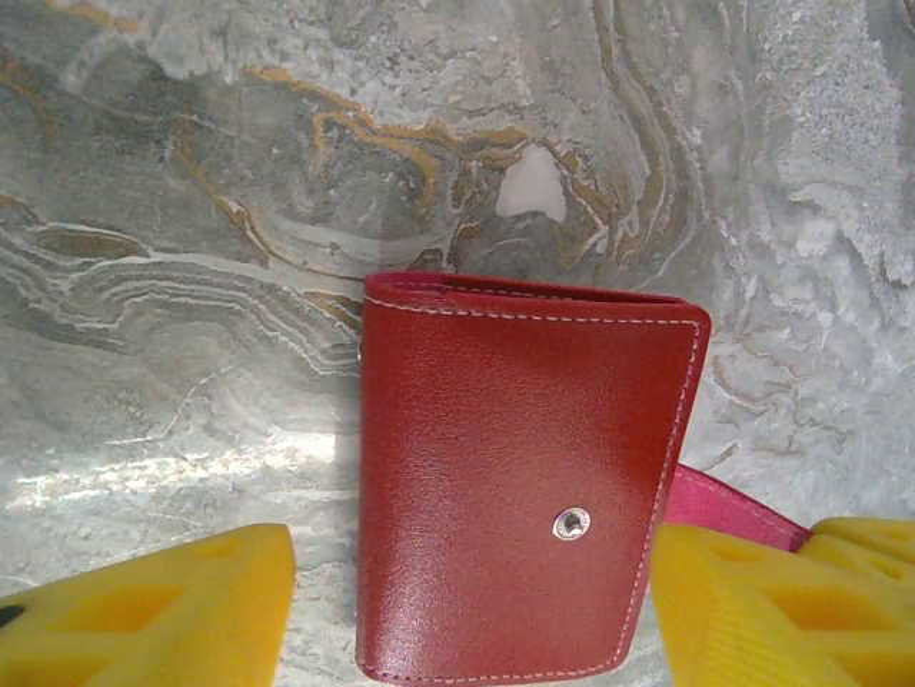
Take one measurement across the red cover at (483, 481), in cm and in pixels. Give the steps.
Physical size ≈ 7.2 cm
Endpoints: (360, 476), (669, 490)
Apparent size = √((669 - 360)² + (490 - 476)²) = 309 px
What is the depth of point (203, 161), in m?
0.101
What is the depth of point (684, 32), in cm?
14.5
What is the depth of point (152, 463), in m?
0.114
